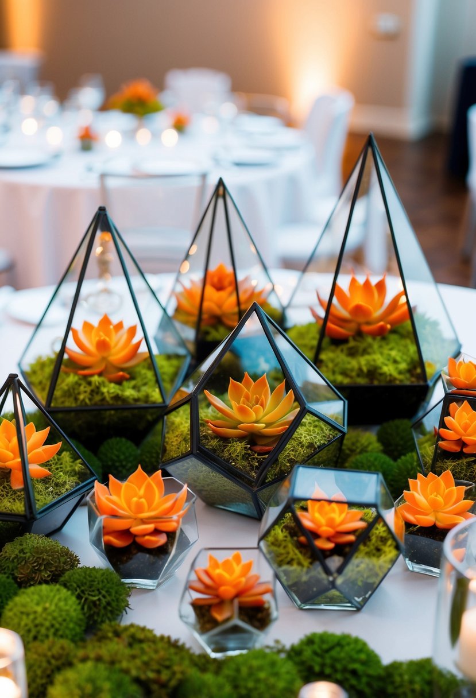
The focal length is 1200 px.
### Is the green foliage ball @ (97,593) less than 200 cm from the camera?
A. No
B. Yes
B

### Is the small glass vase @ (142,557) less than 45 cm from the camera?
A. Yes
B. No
B

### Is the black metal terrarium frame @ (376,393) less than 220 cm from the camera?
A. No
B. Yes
B

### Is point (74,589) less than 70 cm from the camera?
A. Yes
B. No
B

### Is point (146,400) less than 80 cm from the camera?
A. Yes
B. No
B

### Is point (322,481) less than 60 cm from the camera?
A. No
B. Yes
A

